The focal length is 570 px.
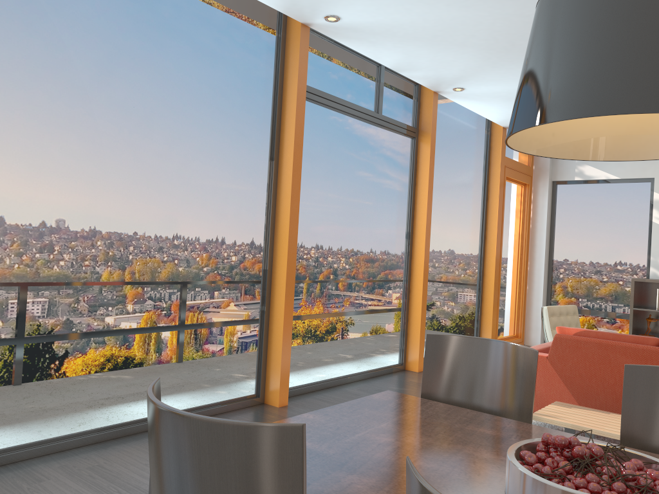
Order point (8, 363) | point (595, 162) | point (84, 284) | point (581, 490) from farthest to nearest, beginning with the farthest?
point (595, 162)
point (84, 284)
point (8, 363)
point (581, 490)

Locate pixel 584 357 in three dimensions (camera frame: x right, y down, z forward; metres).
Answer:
(1.74, 0.79, 3.90)

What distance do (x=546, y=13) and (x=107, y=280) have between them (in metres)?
3.11

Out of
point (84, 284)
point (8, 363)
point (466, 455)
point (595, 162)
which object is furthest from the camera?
point (595, 162)

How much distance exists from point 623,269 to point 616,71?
26.2 ft

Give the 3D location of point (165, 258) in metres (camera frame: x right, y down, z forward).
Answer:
(-1.14, 0.12, 3.97)

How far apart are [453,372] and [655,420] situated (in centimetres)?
76

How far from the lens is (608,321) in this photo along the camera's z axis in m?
8.33

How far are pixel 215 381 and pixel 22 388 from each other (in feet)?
4.67

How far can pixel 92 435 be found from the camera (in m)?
3.57

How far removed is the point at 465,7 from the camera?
4.21 m

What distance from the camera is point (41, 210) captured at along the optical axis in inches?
130

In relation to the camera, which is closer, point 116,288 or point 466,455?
point 466,455

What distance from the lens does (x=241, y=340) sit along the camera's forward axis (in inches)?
179

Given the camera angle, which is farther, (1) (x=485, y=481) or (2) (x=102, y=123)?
(2) (x=102, y=123)

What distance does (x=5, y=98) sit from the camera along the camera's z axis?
314 centimetres

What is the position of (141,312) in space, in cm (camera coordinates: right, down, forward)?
(-126, 48, 385)

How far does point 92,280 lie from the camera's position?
11.7 ft

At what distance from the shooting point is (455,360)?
7.93 feet

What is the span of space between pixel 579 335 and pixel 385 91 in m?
3.23

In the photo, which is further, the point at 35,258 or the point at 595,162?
the point at 595,162

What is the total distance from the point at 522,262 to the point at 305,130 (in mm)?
5071

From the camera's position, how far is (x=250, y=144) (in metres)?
4.56
